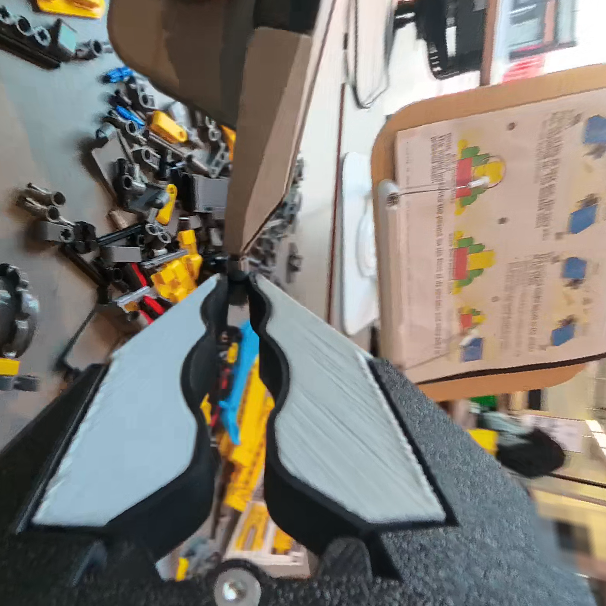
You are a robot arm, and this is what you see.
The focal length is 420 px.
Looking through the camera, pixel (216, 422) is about 29.6 centimeters away.
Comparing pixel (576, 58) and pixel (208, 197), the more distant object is pixel (576, 58).
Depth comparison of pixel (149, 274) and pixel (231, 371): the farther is pixel (231, 371).
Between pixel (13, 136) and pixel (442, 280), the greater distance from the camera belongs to pixel (442, 280).
